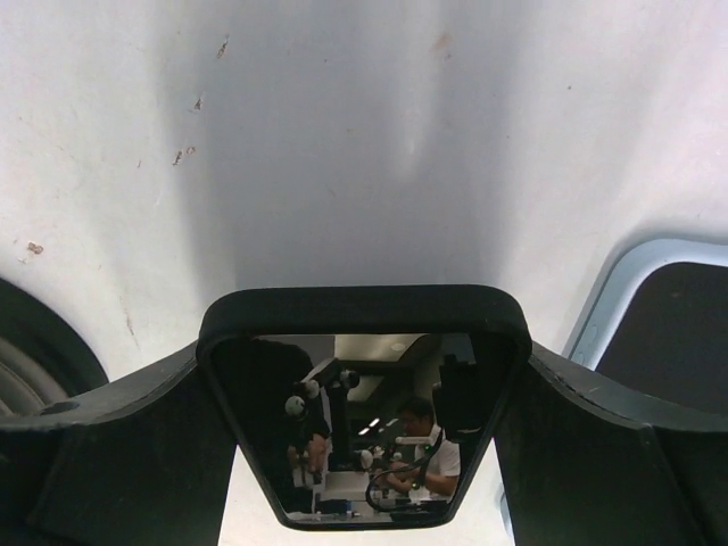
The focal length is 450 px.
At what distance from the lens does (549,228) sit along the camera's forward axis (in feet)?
0.452

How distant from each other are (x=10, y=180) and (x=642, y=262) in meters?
0.191

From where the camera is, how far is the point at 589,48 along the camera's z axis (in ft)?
0.371

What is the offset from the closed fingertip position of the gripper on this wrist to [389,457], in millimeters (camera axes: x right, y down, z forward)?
(8, 45, 2)

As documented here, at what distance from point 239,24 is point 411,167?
0.188ft

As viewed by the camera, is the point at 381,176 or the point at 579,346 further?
the point at 579,346

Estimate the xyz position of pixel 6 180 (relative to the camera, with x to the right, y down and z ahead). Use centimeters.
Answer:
(-10.5, -2.8, 12.7)

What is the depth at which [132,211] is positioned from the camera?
0.435 feet

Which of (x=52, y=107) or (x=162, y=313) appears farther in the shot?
(x=162, y=313)

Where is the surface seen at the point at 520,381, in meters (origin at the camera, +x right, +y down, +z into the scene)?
(0.041, 0.028, 0.119)

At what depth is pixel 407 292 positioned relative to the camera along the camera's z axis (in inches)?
4.57

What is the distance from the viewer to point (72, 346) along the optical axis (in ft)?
0.496

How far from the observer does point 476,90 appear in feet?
0.387

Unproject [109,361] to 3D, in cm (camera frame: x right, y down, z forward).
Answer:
(-9.4, 3.1, 16.0)

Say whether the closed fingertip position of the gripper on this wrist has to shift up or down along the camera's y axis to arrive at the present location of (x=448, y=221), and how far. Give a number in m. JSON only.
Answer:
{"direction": "up", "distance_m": 0.034}

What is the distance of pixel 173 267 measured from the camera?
0.142 m

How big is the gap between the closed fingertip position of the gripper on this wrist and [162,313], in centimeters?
6.9

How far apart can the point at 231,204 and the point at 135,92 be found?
3.8 centimetres

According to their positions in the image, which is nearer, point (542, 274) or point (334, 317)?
point (334, 317)

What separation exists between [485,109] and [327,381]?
0.088 metres

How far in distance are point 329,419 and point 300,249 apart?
0.054 meters

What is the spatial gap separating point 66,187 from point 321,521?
150 mm

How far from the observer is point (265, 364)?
10.9 centimetres

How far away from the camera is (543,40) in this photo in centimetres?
11.2

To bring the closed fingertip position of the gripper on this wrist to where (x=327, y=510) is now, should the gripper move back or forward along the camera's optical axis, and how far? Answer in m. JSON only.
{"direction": "forward", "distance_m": 0.022}
